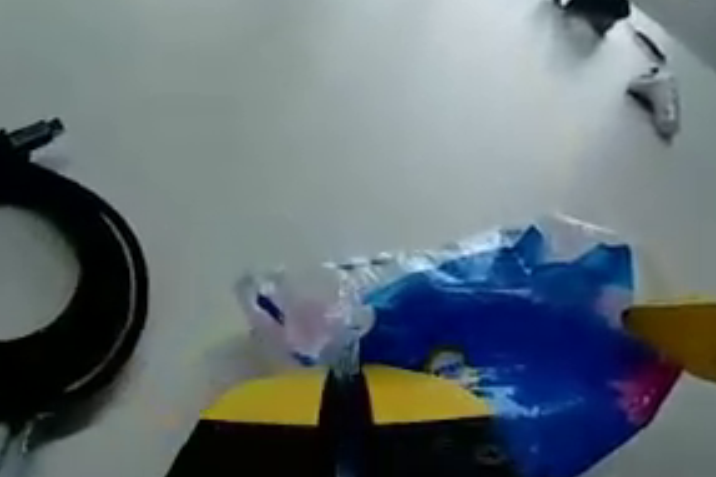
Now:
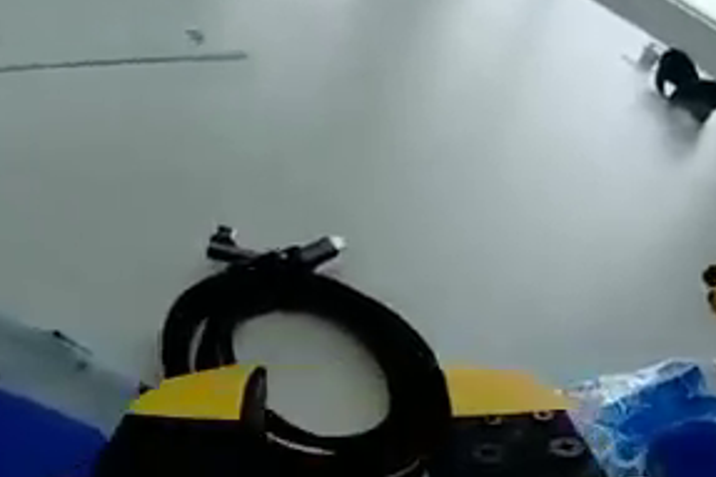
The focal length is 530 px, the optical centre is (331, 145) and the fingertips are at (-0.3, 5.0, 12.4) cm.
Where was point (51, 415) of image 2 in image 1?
out of view
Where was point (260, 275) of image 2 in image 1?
out of view
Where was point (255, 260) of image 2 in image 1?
out of view
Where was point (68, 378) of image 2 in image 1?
out of view
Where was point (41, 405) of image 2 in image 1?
out of view
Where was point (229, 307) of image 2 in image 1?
out of view
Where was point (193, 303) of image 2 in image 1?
out of view
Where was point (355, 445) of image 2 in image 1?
[14, 352]
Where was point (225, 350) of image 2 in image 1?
out of view
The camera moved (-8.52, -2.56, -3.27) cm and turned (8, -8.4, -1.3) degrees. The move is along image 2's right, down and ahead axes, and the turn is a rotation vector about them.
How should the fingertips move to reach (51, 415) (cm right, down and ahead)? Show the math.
Same point in image 1: out of view, so can't triangulate
Depth by eye ≈ 13.4 cm
Right of the camera ≈ -8.9 cm
Down from the camera ≈ 8.5 cm
From the fingertips = (right, down, depth) - fingertips = (-8.9, 8.5, 13.4) - (-0.3, 5.0, 12.4) = (-8.6, 3.5, 1.0) cm
Between the fingers? no
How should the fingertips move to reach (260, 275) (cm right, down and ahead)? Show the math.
Same point in image 1: out of view, so can't triangulate
Depth by eye ≈ 21.4 cm
Right of the camera ≈ -2.9 cm
Down from the camera ≈ 5.4 cm
From the fingertips = (right, down, depth) - fingertips = (-2.9, 5.4, 21.4) - (-0.3, 5.0, 12.4) = (-2.6, 0.4, 9.0) cm
Between the fingers? no
